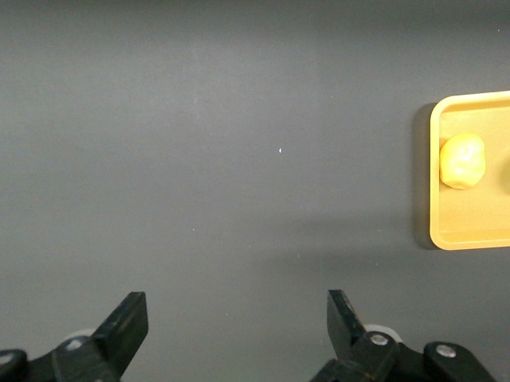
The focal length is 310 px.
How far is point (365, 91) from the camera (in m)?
0.525
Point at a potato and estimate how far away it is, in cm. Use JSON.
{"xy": [461, 161], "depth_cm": 48.9}
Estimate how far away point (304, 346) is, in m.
0.603
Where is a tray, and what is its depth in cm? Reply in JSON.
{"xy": [469, 237], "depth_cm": 54.4}
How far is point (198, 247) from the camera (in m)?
0.579
